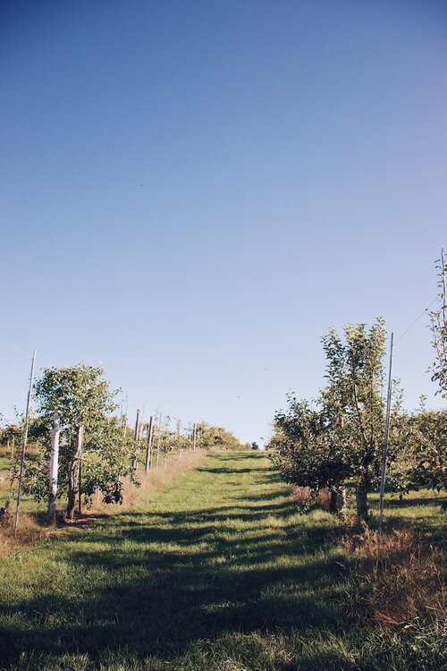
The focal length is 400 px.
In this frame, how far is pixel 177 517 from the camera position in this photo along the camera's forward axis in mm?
17125

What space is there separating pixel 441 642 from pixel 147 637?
421cm

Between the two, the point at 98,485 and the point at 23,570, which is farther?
the point at 98,485

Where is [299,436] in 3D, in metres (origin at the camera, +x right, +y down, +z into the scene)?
(2.73, 3.63, 14.61)

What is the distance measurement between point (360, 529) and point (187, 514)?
26.7 ft

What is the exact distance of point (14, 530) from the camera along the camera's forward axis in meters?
12.6

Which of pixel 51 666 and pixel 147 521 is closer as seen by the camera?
pixel 51 666

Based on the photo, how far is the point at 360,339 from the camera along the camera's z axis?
13.0 m

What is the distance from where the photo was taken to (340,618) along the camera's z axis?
21.1 feet

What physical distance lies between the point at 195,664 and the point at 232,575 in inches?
159

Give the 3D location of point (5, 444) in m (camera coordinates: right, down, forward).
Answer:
(-23.69, 11.82, 44.06)

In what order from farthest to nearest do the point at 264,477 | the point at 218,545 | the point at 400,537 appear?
1. the point at 264,477
2. the point at 218,545
3. the point at 400,537

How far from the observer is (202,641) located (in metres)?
6.01

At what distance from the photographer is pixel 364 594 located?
7016mm

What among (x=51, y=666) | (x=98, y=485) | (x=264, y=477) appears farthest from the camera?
(x=264, y=477)

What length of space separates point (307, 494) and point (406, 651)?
14.4 metres

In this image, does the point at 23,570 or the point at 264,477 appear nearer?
the point at 23,570

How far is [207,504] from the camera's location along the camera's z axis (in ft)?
68.4

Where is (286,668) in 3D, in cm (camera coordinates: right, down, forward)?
(82, 434, 528)

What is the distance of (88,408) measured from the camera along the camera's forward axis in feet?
53.9

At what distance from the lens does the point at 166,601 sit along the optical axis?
25.5 feet

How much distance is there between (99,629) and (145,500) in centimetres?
1519

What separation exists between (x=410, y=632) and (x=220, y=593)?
3.96m
